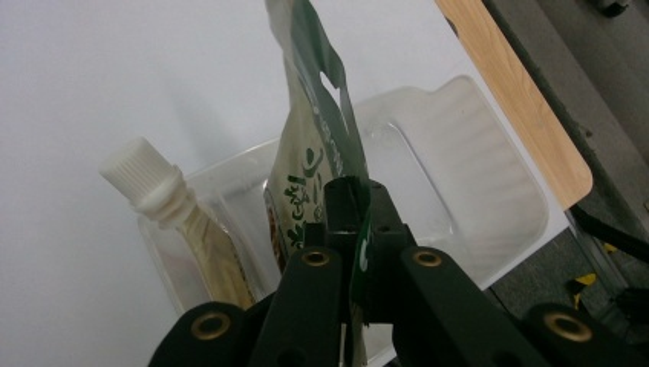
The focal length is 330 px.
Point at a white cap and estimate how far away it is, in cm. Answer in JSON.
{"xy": [138, 172], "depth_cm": 10.0}
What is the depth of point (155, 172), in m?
0.103
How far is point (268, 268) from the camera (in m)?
0.257
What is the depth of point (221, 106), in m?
0.282
